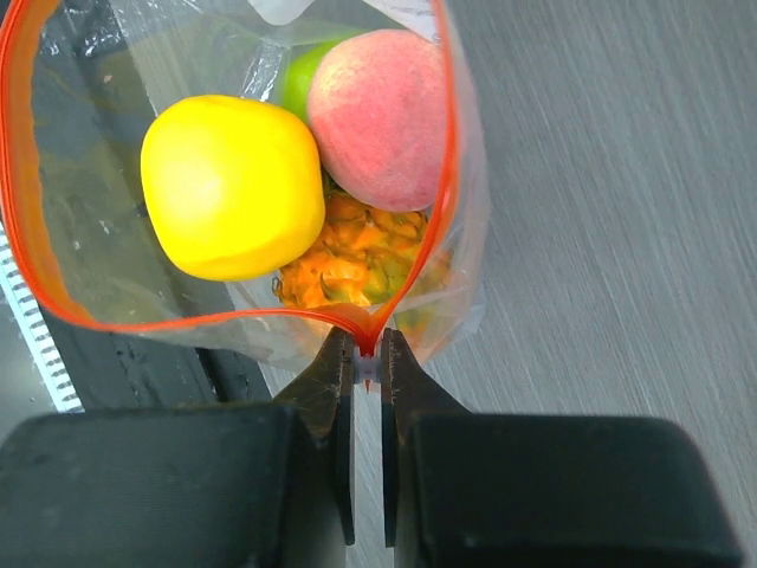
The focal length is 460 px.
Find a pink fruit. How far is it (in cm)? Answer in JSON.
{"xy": [376, 99], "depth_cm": 18.2}
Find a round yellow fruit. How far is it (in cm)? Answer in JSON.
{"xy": [232, 184], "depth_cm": 16.9}
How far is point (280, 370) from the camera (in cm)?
37.5
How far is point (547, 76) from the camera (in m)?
0.353
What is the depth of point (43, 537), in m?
0.030
